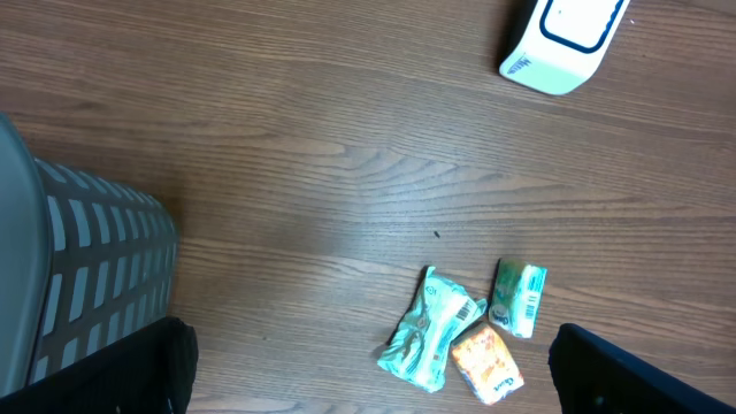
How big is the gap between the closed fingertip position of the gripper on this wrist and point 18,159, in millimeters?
139

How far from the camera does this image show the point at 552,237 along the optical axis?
44.3cm

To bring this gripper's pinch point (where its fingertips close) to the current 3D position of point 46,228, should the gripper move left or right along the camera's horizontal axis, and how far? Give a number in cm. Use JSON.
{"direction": "left", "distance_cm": 11.9}

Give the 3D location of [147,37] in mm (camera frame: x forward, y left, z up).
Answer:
(385, 233, 178)

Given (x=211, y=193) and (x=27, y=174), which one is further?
(x=211, y=193)

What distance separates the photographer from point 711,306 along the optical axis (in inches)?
18.59

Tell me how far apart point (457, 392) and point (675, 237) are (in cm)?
33.7

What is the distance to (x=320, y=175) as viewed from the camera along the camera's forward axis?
0.408 meters

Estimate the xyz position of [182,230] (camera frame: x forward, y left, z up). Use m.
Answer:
(0.388, 0.197, -0.023)

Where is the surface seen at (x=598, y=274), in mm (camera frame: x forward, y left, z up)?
(451, -277, -80)

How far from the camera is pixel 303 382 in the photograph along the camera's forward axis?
404 mm

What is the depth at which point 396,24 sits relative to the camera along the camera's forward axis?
1.380 feet

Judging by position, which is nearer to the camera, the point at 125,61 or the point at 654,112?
the point at 125,61

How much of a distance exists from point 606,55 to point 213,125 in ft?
1.549

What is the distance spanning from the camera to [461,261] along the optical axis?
428 millimetres

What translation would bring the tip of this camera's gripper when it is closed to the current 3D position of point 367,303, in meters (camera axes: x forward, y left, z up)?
(0.318, 0.003, -0.071)

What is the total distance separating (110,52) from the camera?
0.381m

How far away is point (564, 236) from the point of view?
0.445 meters

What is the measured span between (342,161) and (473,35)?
8.42 inches

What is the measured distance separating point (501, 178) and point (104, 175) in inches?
16.92

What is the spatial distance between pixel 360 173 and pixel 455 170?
4.32 inches

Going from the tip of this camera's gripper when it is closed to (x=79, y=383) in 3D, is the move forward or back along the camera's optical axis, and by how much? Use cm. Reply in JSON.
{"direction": "back", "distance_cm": 3.3}

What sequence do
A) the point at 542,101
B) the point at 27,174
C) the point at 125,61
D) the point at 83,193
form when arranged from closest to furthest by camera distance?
the point at 27,174 → the point at 83,193 → the point at 125,61 → the point at 542,101

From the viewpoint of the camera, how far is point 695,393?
0.062 meters

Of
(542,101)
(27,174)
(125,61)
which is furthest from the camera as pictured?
(542,101)

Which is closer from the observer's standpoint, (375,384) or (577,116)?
(375,384)

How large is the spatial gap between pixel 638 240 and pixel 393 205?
31.3 cm
